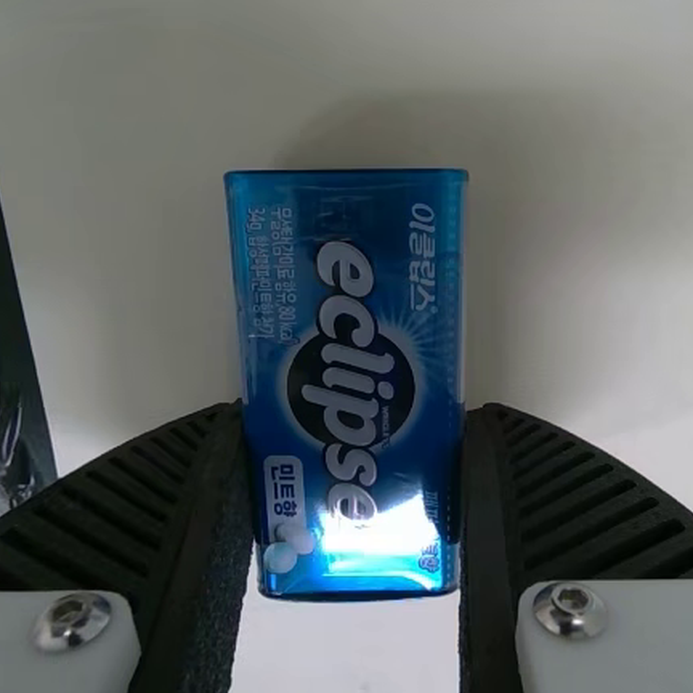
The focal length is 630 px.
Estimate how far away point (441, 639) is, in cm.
15.5
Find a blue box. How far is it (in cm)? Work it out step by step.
Position in the image: (347, 257)
Opposite edges: (345, 170), (352, 595)
Span in the image = √((352 - 345)² + (595 - 170)²) = 425 px
Physical span ≈ 7.1 cm
Distance = focal length × physical span / span in the image = 630 × 7.1 / 425 = 10.5 cm
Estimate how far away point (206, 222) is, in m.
0.123
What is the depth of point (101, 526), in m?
0.081
